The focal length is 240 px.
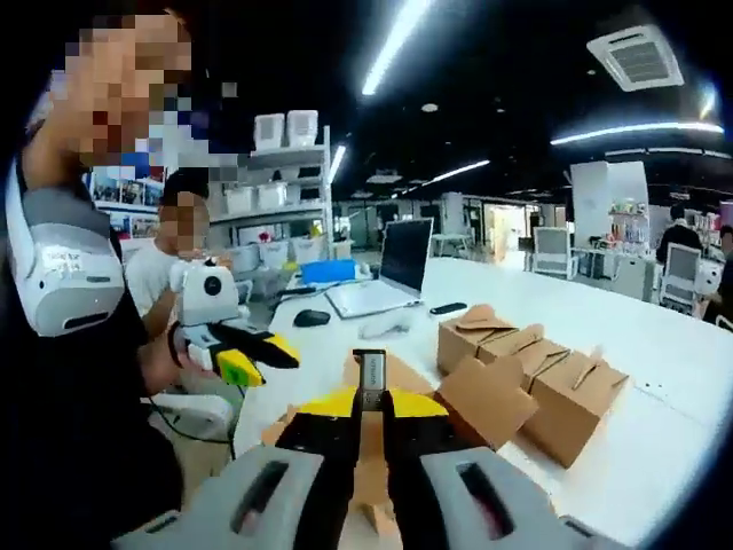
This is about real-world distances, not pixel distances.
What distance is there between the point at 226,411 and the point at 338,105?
3.316 meters

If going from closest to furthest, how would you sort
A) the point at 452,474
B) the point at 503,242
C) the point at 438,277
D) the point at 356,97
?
the point at 452,474
the point at 438,277
the point at 356,97
the point at 503,242

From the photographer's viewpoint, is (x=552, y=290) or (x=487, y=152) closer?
(x=552, y=290)

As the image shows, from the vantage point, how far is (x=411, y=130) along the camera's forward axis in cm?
330.5

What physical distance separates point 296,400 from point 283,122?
2.545m

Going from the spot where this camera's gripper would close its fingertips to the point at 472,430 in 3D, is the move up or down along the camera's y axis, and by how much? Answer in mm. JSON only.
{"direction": "down", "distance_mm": 68}

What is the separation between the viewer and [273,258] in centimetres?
215.1

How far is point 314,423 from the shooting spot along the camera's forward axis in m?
0.073

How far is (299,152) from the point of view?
6.665ft

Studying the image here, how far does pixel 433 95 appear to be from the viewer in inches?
89.22

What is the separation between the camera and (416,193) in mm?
5814

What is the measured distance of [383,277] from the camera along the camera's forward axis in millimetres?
982

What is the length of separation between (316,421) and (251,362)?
120mm

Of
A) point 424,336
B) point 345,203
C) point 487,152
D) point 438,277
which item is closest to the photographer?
point 424,336

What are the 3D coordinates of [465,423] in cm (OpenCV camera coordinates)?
(7.8, 12.2, 16.4)

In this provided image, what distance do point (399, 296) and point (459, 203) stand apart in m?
5.434

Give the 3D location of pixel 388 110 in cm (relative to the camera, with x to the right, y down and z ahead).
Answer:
(23.1, -225.7, 270.5)

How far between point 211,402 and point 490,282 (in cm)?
101.7

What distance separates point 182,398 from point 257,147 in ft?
7.610

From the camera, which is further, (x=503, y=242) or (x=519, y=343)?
(x=503, y=242)

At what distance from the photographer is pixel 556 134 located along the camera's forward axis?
2.491 meters

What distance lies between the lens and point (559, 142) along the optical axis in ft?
8.762

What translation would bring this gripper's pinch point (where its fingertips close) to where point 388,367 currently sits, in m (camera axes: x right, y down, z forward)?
(0.007, 0.039, 0.114)

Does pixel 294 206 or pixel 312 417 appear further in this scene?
pixel 294 206

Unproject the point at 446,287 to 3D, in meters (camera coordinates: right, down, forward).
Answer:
(0.287, 0.037, 0.906)

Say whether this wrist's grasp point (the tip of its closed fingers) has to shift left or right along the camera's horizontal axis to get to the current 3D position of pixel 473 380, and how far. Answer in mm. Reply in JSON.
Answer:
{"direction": "right", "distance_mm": 79}

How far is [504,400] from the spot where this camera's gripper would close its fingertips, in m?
0.105
